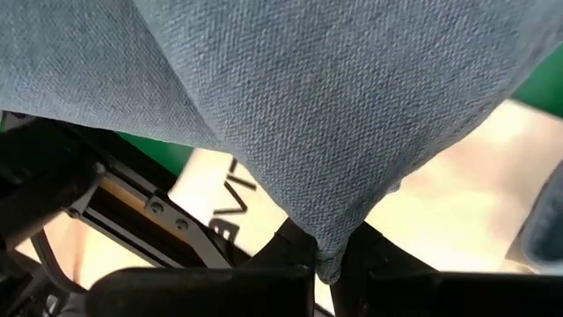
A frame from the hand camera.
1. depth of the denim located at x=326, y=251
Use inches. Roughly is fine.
3 in
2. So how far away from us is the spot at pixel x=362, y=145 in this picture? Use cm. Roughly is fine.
8 cm
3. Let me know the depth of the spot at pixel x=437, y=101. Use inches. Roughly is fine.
3 in
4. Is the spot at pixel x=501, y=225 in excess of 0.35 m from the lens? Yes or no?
no
